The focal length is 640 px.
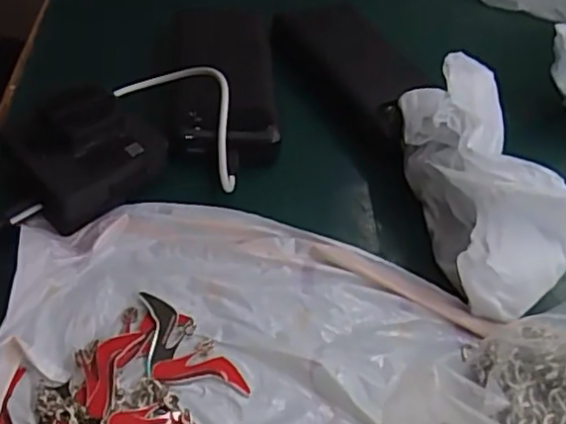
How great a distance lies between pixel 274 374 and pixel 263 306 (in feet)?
0.120

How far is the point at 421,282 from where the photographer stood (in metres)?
0.364

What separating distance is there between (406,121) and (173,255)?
0.166m

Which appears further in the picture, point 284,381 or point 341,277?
point 341,277

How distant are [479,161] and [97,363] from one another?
0.219m

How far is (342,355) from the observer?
33.1 centimetres

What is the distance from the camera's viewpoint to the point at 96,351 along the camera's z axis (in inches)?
12.02

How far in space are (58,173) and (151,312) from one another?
0.092 metres

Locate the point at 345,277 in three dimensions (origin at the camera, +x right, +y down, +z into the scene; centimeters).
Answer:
(3.3, 3.5, 35.8)

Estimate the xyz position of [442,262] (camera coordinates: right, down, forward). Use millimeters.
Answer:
(88, 28, 376)

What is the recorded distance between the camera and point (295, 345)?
33.0 cm

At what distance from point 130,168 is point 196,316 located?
0.093 meters

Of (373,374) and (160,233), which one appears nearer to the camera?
(373,374)

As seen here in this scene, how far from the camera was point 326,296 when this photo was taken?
350 mm

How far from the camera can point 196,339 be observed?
0.323 m

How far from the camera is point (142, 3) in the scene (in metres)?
0.850

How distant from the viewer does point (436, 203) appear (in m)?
0.391

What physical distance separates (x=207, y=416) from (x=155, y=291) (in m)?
0.071

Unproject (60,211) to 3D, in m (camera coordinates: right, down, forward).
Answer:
(-0.123, 0.000, 0.341)

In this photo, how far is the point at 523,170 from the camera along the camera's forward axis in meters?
0.340
